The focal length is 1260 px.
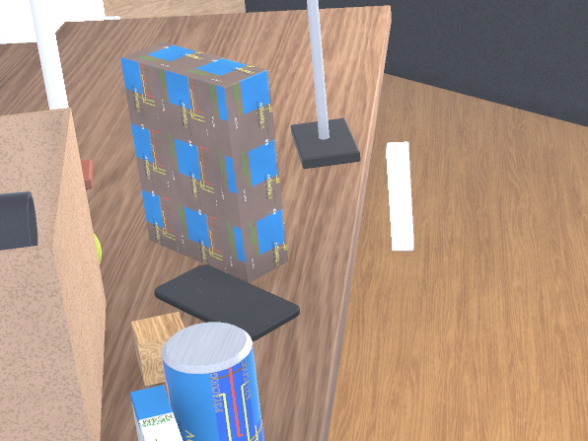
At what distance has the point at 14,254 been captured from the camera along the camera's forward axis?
3.146 ft

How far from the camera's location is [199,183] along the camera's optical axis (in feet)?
4.362

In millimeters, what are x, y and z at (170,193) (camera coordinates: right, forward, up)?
(-135, 1378, 29)

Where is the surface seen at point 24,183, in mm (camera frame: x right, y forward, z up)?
(-267, 1250, 37)

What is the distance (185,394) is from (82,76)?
1.063 m

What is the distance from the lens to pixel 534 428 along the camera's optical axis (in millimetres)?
2543

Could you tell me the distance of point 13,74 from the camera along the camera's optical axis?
2.015 meters

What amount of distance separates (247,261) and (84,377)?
12.23 inches

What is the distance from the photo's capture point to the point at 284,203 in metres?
1.501

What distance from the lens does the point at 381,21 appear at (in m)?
2.092

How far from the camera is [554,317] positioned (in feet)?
9.553

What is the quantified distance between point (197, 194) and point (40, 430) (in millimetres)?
382

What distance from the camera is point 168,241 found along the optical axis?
1.417 m

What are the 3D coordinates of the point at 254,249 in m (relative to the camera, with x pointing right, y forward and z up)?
(-0.042, 1.327, -0.030)

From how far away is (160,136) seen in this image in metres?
1.350
